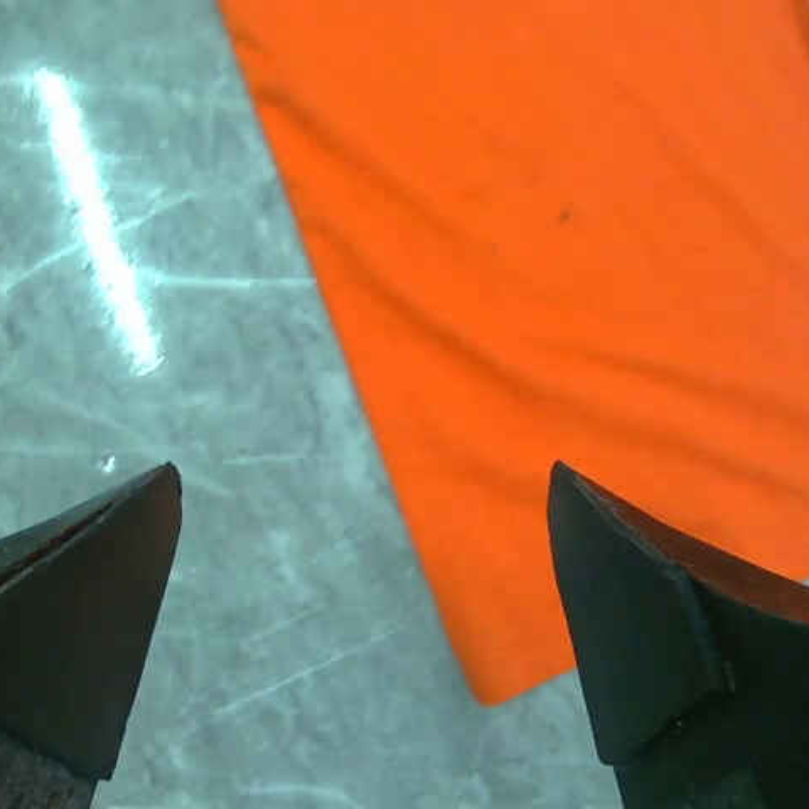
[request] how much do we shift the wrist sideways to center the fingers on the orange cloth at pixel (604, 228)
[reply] 0.102 m to the right, roughly.
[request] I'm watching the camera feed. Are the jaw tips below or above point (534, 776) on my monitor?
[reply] In the camera image, the jaw tips are above point (534, 776).
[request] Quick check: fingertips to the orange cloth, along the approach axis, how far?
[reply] 0.167 m more.
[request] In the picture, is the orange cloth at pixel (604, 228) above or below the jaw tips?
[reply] The orange cloth at pixel (604, 228) appears above the jaw tips in the picture.
